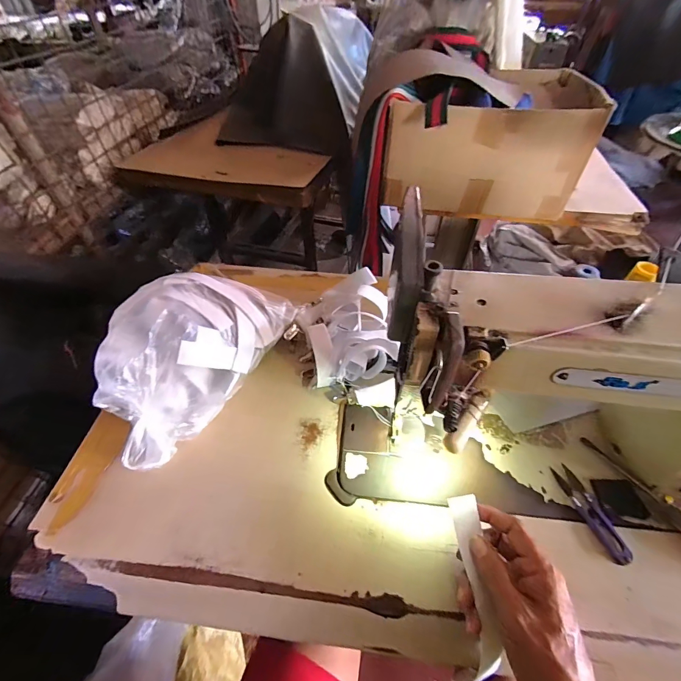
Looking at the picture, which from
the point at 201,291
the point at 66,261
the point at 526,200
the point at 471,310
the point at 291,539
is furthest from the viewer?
the point at 66,261

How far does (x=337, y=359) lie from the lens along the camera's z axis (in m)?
0.48

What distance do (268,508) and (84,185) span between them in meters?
1.07

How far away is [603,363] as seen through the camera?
26.9cm

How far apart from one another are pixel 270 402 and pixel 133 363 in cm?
17.2

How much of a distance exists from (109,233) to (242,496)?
154.5cm

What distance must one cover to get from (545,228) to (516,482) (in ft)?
5.24

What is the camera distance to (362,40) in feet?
4.50

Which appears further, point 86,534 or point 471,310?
point 86,534

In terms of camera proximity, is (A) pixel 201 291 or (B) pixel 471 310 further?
(A) pixel 201 291

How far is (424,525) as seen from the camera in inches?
14.73

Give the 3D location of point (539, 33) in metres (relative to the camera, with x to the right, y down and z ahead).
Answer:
(0.571, -0.878, 1.033)

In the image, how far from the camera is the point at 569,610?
275mm

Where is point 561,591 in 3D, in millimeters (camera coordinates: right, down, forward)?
(173, 196, 282)

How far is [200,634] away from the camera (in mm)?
826

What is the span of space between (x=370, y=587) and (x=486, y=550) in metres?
0.11

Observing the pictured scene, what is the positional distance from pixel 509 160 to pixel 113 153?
41.60 inches

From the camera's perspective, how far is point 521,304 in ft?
0.94

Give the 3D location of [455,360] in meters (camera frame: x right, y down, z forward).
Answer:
(0.078, 0.014, 0.245)

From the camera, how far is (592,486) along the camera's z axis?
1.326 ft

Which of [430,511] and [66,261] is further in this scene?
[66,261]

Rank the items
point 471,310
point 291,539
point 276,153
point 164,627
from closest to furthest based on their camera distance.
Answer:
point 471,310
point 291,539
point 164,627
point 276,153

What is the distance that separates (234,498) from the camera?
0.39 m
